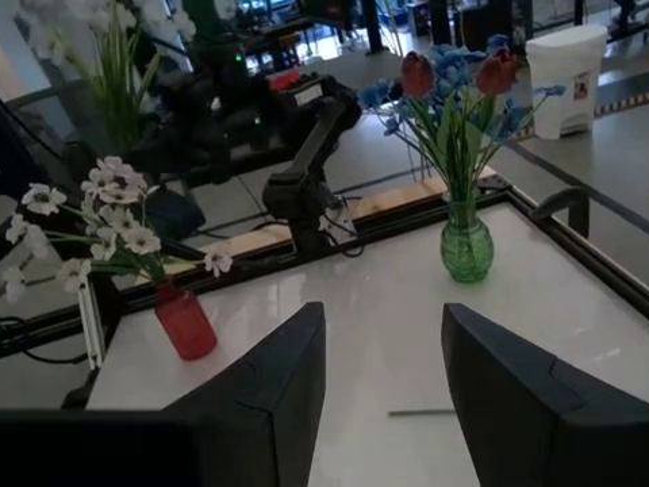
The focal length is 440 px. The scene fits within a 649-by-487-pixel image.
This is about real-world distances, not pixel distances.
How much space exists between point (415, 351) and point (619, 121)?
3221 millimetres

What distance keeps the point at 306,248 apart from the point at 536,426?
71.8 centimetres

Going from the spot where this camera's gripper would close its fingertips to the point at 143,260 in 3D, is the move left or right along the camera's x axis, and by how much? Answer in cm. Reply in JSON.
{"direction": "left", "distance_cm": 22.8}

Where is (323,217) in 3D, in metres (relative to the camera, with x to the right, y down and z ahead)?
(0.000, -0.048, 0.798)

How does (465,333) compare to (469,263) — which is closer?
(465,333)

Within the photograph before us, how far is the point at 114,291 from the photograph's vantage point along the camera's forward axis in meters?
0.762

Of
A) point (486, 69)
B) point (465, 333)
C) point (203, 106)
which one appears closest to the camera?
point (465, 333)

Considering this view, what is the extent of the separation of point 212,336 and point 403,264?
0.315 meters

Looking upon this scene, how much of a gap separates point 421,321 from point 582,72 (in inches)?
112.28

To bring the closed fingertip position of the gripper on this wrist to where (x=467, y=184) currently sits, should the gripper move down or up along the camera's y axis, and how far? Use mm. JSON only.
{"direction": "up", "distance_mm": 95}

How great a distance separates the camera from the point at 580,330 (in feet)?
1.651

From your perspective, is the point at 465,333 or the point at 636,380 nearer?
the point at 465,333

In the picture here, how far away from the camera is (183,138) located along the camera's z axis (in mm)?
544

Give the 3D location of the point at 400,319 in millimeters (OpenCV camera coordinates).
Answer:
(107, 106, 599)

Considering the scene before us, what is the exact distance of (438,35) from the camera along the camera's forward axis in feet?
14.135

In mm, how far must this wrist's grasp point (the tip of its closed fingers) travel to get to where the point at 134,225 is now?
438

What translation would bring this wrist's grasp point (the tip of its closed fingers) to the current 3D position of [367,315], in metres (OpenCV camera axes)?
(0.046, 0.086, 0.517)

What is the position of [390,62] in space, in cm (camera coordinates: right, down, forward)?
(21.3, -58.2, 138.7)

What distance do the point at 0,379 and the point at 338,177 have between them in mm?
2528

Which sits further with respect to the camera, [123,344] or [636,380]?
[123,344]

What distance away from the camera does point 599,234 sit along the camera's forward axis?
1.972 metres

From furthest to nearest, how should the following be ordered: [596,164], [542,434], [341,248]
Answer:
[596,164]
[341,248]
[542,434]

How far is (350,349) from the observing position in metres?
0.578

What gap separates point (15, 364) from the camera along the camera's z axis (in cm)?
79.5

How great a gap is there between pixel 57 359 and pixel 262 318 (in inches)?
14.66

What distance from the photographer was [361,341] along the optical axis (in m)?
0.585

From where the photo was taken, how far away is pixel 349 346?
0.583 m
